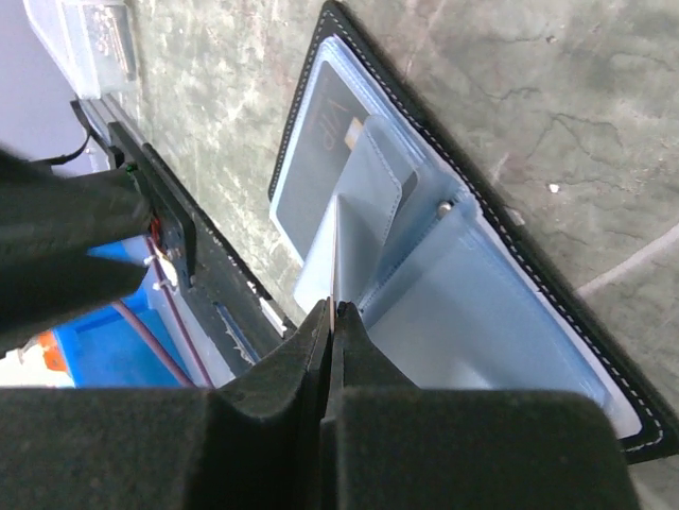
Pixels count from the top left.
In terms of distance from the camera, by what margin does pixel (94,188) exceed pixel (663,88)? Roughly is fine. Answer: Approx. 46 millimetres.
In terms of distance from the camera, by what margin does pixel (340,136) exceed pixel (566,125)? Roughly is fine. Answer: Approx. 52 millimetres.
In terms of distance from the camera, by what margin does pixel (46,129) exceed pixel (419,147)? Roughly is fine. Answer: Approx. 491 millimetres.
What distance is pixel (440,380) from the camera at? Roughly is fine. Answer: Approx. 150 millimetres.
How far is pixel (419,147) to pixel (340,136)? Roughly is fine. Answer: Approx. 33 millimetres.
